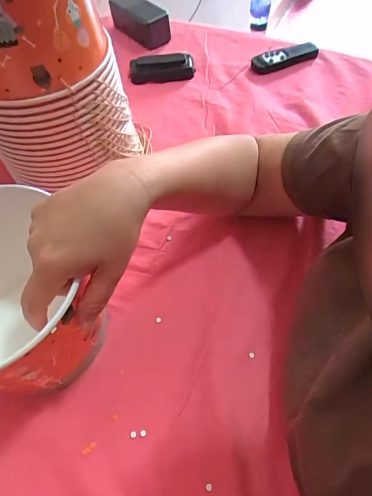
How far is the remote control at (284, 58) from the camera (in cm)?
60.2
